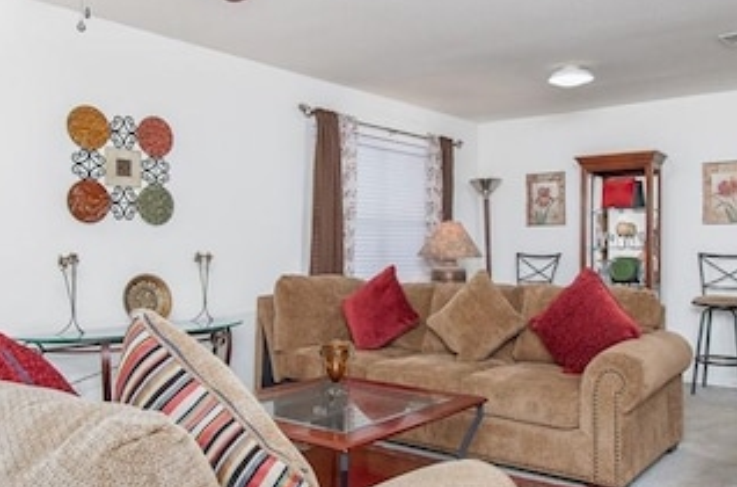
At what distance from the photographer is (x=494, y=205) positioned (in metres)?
6.65

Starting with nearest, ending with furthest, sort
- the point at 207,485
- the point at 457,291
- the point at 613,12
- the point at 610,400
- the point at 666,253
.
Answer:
the point at 207,485 → the point at 610,400 → the point at 613,12 → the point at 457,291 → the point at 666,253

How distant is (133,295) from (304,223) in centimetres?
141

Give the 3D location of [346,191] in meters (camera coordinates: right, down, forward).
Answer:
(-0.15, -0.38, 5.14)

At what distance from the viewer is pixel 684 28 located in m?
3.80

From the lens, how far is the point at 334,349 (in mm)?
2938

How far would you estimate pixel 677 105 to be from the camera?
557 centimetres

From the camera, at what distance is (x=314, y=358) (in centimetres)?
407

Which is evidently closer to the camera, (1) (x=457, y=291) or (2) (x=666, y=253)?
(1) (x=457, y=291)

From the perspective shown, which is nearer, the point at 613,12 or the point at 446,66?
the point at 613,12

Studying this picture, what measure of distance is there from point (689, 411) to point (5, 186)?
14.1 feet

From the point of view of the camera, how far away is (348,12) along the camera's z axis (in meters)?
3.64

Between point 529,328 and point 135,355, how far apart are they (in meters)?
2.87

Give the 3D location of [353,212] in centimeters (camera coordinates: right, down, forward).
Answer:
(-10, -23, 523)

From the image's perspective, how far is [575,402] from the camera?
3.12 meters

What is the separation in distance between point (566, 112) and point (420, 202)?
5.01ft

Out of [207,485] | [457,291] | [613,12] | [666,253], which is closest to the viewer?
[207,485]

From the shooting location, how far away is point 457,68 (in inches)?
185

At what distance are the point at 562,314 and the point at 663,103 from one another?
2.90m

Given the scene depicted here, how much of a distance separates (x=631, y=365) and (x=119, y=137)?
2.90m

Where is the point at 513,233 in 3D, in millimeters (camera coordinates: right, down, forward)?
(1376, -97, 6525)

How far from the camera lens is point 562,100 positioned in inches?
224
